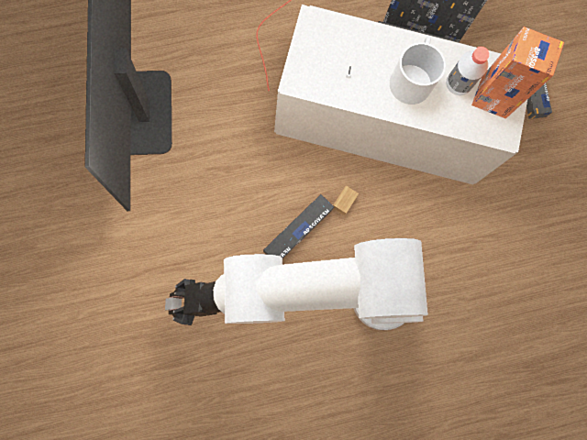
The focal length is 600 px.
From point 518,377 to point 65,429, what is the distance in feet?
3.416

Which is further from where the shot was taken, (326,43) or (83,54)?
(83,54)

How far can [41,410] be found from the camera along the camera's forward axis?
1.325 metres

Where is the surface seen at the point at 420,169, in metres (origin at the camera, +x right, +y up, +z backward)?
(0.313, 0.125, -1.484)

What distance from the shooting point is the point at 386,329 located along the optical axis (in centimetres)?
138.0

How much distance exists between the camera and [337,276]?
0.979 meters

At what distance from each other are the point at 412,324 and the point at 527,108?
0.630 meters

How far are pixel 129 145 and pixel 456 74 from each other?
0.723m

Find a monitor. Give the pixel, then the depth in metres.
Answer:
(116, 100), 1.229 metres

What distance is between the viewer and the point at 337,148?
4.893 feet

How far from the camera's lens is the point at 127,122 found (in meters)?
1.335

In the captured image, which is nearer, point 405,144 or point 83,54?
point 405,144

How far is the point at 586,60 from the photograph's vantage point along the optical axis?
158.9 cm

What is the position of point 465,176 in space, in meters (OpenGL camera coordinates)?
(0.415, 0.105, -1.458)

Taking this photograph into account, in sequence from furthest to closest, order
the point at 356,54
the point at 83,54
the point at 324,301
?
the point at 83,54 → the point at 356,54 → the point at 324,301

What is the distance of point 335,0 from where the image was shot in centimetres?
158.2

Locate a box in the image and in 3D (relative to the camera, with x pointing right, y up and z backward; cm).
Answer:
(517, 72), at (40.9, 26.8, -110.4)

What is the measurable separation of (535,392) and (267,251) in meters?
0.702

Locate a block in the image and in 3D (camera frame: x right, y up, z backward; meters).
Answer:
(345,200), at (0.124, 0.047, -1.439)

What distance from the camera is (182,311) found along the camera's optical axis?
4.111 ft
